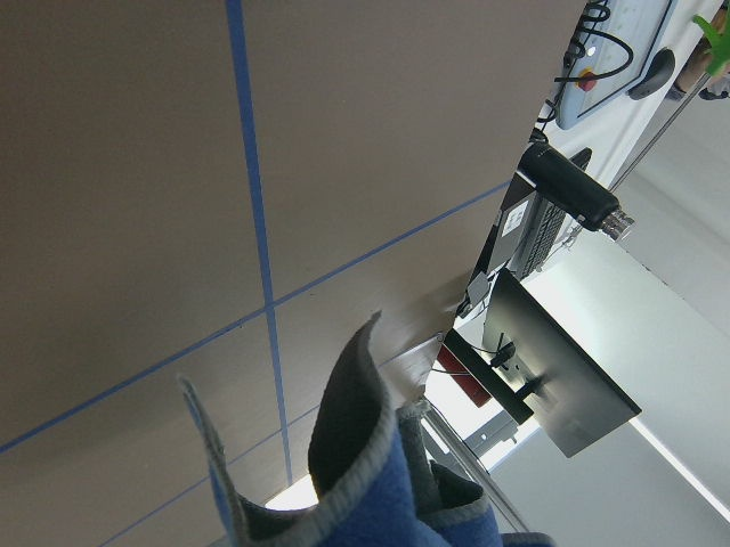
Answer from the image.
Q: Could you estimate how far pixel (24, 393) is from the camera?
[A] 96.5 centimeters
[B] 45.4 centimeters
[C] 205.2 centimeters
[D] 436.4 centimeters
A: [B]
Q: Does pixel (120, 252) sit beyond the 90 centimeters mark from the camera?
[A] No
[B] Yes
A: [A]
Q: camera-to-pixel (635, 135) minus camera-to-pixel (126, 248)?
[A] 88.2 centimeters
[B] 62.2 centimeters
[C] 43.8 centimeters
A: [A]
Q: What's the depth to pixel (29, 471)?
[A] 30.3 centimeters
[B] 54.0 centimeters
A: [B]
